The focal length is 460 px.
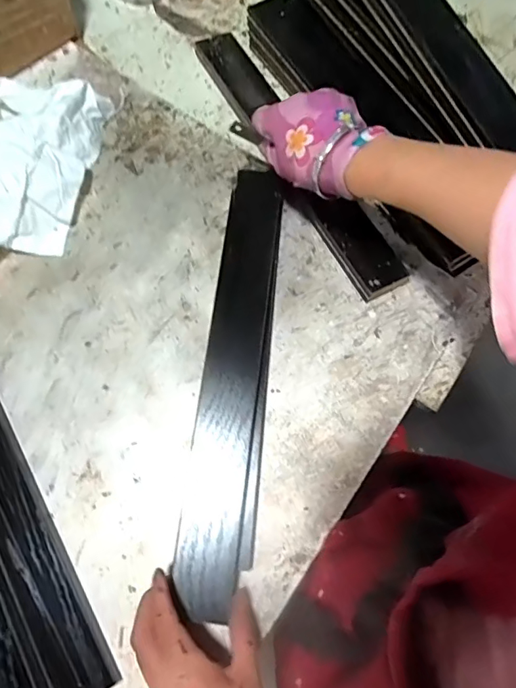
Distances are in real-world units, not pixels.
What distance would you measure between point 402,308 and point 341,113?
0.20 m

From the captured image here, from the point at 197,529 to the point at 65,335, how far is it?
0.23 meters

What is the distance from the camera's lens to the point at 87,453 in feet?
1.39

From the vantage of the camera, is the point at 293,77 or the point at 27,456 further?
the point at 293,77

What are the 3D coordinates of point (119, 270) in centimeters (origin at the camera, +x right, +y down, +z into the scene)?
(-14.5, -7.7, 47.8)

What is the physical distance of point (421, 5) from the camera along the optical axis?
0.43 m

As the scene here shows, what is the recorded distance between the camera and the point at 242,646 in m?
0.34

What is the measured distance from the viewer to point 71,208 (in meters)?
0.49

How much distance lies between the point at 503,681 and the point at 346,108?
0.40 metres

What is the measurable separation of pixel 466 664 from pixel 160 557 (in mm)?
270

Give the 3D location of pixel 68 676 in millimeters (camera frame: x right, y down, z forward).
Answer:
(-142, 249, 343)

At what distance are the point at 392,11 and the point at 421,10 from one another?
2.7 centimetres

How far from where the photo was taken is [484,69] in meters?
0.41

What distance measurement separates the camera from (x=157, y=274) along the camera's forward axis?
478 mm

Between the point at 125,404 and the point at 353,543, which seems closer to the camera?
the point at 353,543

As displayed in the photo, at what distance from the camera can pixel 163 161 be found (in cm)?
52.2

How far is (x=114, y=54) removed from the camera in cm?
58.8

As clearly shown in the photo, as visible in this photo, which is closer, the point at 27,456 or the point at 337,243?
the point at 27,456

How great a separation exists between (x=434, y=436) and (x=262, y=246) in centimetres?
110.6

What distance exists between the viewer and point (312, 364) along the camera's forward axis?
452 millimetres

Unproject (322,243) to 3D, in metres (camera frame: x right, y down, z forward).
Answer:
(0.069, -0.108, 0.492)

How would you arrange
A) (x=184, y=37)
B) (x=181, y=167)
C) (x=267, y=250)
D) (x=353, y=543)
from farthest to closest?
(x=184, y=37) > (x=181, y=167) > (x=267, y=250) > (x=353, y=543)

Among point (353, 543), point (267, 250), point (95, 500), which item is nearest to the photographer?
point (353, 543)
